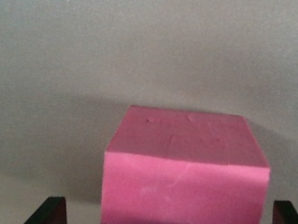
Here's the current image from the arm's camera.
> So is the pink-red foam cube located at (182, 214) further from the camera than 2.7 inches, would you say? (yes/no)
Yes.
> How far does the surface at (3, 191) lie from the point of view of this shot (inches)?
8.1
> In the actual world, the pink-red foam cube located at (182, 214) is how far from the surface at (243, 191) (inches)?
0.9
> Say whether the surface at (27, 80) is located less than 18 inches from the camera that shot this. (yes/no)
Yes.
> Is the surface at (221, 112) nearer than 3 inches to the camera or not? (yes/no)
No.
